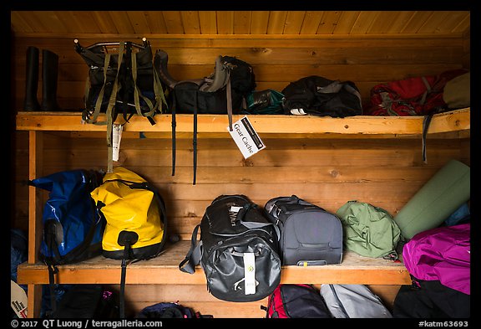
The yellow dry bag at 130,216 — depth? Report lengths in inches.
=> Looks like 85.2 in.
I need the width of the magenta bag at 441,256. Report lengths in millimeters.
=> Roughly 339 mm.
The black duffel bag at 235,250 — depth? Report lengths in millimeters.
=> Around 1989 mm.
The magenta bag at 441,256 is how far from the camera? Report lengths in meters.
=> That's 1.896 m.
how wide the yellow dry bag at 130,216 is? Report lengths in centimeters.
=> I'd put it at 34.1 cm.
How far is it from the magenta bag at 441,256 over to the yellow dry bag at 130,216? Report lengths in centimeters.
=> I get 163.2 cm.
